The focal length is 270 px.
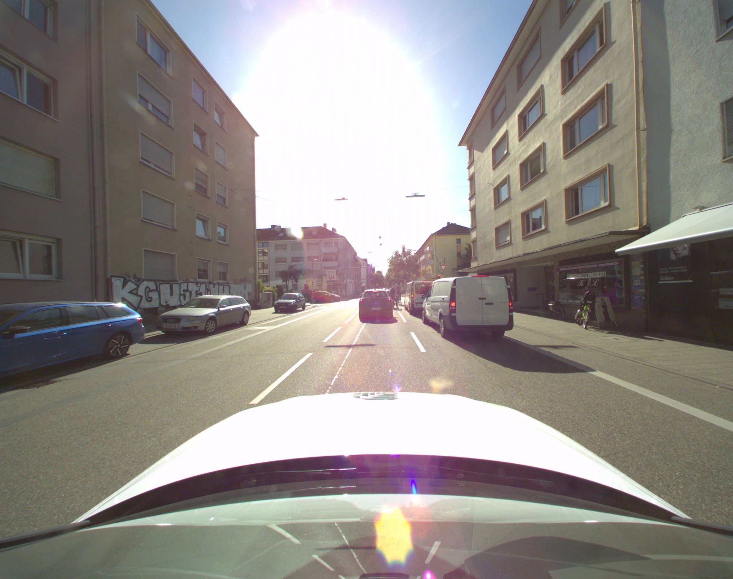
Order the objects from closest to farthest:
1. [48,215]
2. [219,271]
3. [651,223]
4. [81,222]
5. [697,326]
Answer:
[697,326] → [651,223] → [48,215] → [81,222] → [219,271]

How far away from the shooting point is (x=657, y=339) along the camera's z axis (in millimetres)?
7146

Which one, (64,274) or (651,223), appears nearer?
(651,223)

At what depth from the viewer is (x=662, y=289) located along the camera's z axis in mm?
7750

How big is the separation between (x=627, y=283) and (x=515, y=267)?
7.67 meters

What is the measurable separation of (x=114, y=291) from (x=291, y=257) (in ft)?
154

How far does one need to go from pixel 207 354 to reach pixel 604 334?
11315 mm

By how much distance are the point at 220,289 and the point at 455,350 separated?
17681 mm

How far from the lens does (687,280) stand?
7.12 metres

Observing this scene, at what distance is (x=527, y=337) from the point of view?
27.6 ft

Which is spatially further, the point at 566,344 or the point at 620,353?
the point at 566,344

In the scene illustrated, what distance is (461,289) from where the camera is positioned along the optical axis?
25.6 ft

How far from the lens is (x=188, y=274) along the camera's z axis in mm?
15850

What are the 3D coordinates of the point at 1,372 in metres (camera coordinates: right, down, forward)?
(-6.58, 1.49, 4.88)

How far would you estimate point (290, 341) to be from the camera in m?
8.41

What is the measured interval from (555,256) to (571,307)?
244 centimetres

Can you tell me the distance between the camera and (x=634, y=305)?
8.68 meters

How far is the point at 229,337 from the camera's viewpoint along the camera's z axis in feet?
31.5

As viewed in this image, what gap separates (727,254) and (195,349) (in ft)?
49.4

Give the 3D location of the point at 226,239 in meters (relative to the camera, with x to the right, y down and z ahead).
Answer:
(-10.60, -3.53, 20.06)

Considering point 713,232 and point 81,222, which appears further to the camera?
point 81,222

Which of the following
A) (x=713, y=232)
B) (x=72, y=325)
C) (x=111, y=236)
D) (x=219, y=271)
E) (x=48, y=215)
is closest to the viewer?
(x=713, y=232)

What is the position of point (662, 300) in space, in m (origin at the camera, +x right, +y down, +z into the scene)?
(8.23, 0.35, 7.77)
